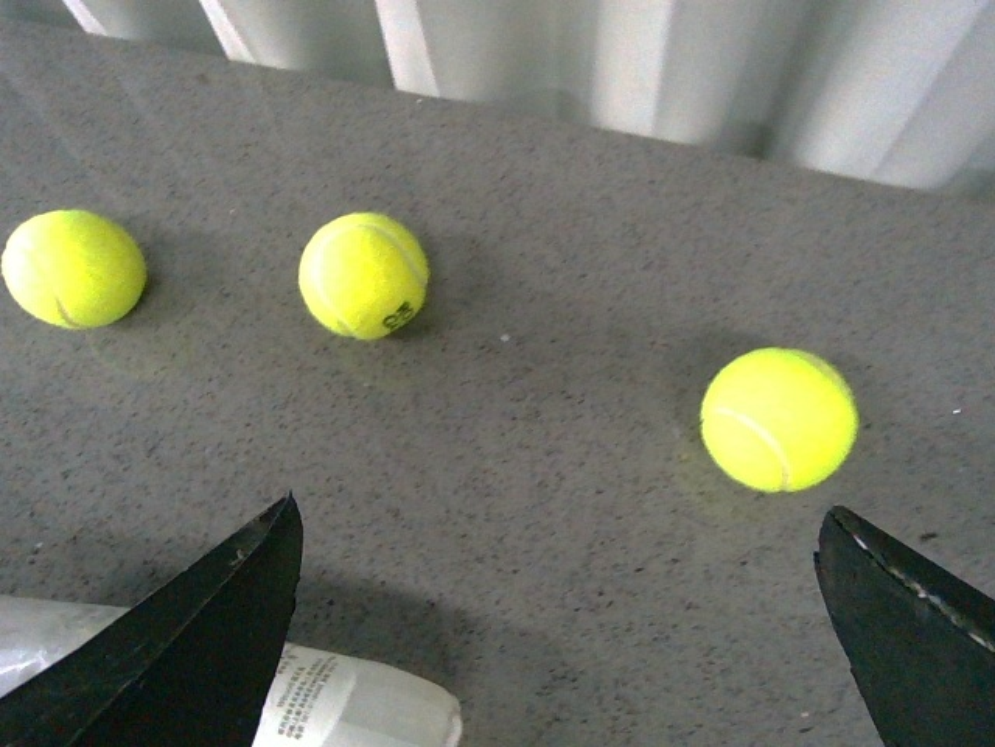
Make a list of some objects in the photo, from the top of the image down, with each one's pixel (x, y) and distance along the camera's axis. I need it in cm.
yellow tennis ball: [73, 270]; 33.6 cm
yellow tennis ball: [363, 276]; 31.4 cm
yellow tennis ball: [773, 419]; 26.4 cm
white plastic bottle: [316, 697]; 21.7 cm

